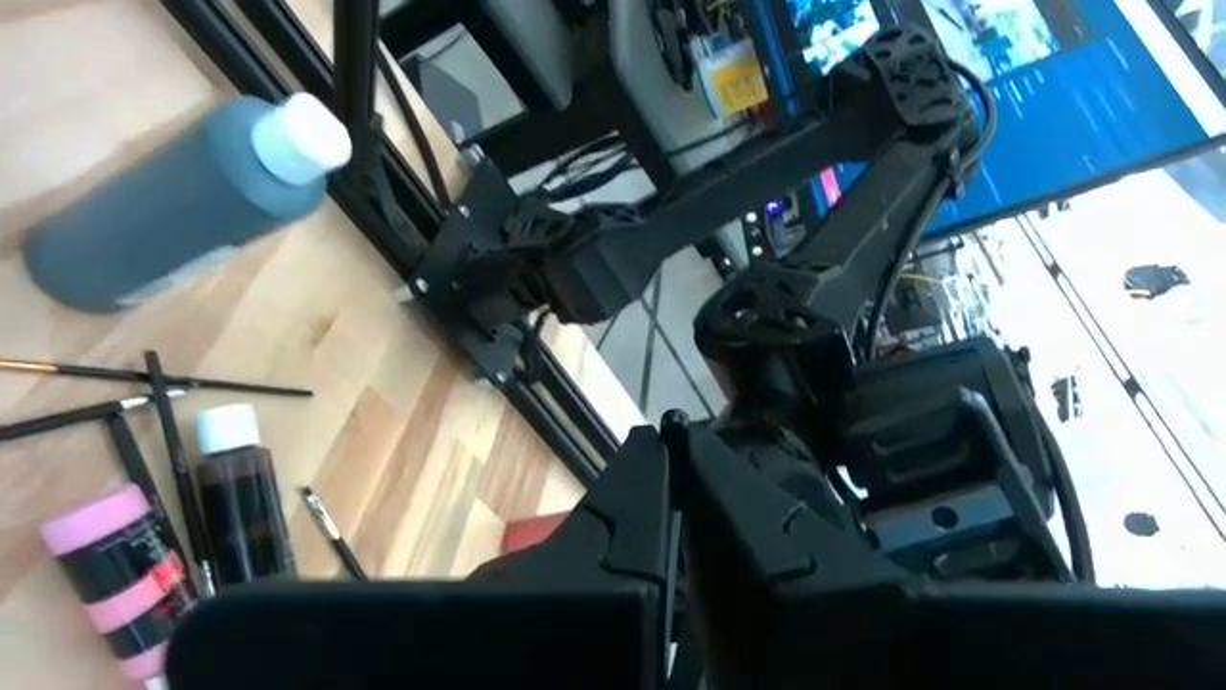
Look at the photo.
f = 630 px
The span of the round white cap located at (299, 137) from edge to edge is 3.1cm.
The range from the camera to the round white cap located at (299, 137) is 22.7cm.
